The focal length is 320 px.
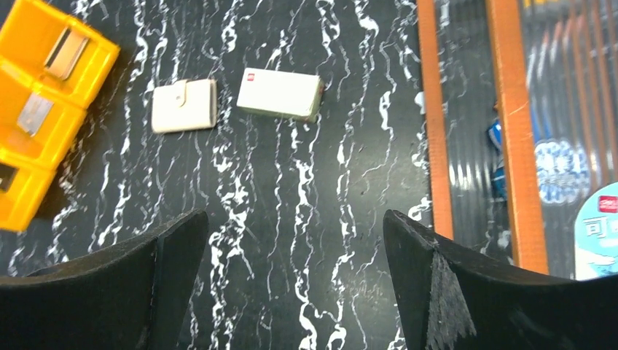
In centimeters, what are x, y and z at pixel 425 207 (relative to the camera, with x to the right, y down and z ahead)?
(14.7, 3.7, 40.1)

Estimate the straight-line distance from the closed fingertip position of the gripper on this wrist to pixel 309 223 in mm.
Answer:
294

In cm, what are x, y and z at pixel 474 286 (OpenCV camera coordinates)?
(3.6, 2.4, 6.9)

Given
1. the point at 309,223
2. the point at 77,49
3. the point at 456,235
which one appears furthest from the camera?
the point at 77,49

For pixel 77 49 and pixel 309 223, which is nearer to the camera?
pixel 309 223

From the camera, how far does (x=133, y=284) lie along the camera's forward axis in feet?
0.281

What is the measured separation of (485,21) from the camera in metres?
0.397

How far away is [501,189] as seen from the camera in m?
0.359

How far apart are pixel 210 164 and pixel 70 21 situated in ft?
1.026

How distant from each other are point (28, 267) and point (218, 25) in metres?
0.549

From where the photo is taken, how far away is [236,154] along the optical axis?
0.477m

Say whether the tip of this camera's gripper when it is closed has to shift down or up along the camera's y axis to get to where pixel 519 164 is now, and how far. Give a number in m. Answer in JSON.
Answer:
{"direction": "up", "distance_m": 0.028}

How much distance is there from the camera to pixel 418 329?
4.06 inches

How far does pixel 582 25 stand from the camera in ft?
0.984

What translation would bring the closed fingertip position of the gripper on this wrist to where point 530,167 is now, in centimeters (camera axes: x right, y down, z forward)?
(17.1, -2.6, 8.2)

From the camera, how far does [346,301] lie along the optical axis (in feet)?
1.367

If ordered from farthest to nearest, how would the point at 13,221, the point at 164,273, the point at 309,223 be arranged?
the point at 13,221 → the point at 309,223 → the point at 164,273

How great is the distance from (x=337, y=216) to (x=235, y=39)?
1.044 feet

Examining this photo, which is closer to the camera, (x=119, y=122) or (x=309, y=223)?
(x=309, y=223)

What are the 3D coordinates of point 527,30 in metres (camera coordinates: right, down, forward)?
(0.216, -0.146, 0.310)

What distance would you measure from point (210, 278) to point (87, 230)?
25.4 centimetres

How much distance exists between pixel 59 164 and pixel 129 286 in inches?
25.11

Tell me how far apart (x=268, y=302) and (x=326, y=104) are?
0.953 feet

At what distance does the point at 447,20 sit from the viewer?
0.409 m

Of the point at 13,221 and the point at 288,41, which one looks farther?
the point at 13,221

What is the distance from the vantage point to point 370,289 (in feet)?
1.346

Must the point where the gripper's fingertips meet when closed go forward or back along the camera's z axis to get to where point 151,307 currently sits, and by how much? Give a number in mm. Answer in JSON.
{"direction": "back", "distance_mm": 54}
